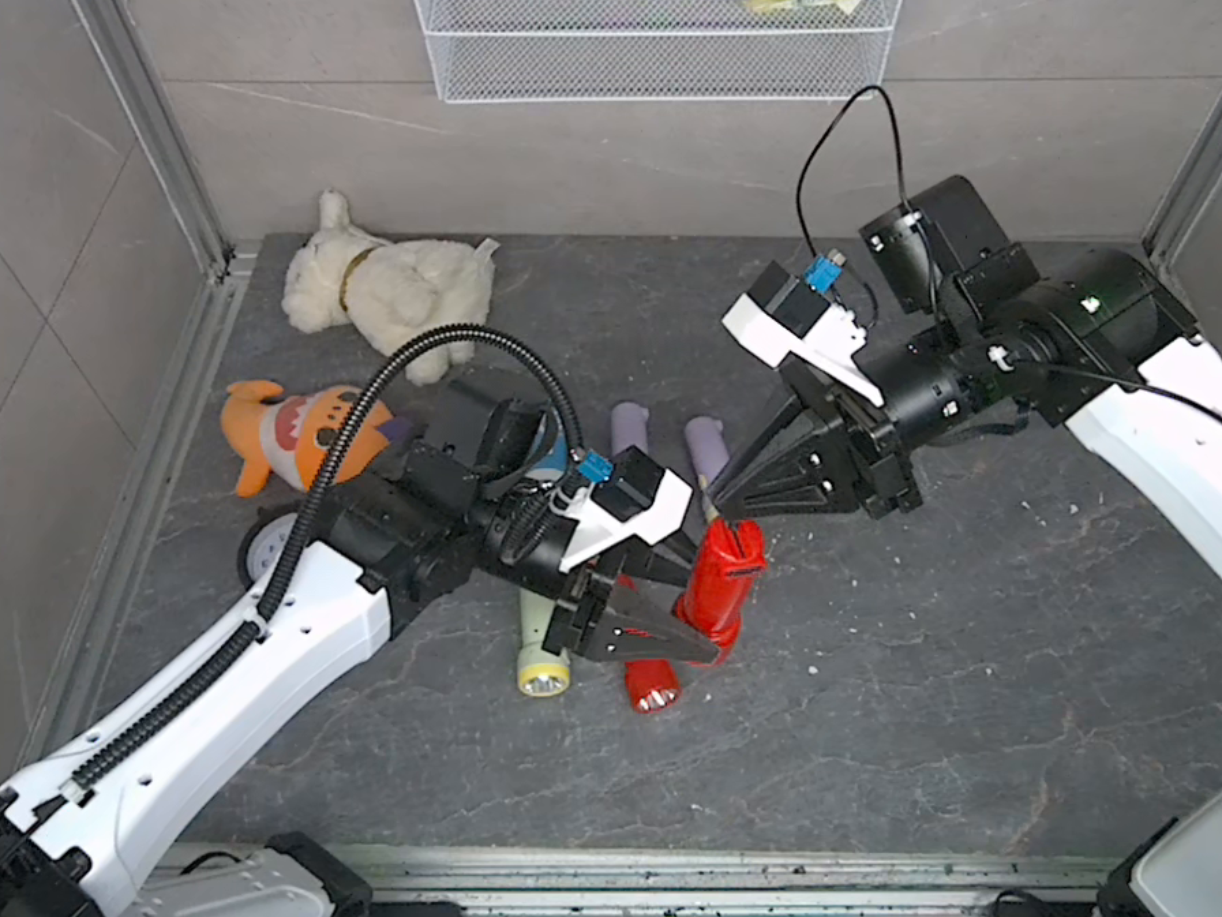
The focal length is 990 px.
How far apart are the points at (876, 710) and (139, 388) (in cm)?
85.1
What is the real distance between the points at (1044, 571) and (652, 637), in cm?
53.2
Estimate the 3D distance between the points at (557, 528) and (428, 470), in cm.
8.6
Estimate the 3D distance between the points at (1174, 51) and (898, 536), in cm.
59.8
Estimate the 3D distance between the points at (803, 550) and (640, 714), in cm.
22.7
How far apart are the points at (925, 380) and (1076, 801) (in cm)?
50.0
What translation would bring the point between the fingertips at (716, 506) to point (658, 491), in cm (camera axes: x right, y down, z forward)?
-3.4, -1.1, -1.4
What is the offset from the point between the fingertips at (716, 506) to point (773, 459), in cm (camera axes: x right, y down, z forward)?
3.0, -3.0, -2.3
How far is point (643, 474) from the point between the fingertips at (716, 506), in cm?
4.9
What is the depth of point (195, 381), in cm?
113.5
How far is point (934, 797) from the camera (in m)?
0.830
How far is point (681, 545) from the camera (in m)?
0.627
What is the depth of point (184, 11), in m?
1.022
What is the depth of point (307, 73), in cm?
107.4
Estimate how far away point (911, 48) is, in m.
1.059
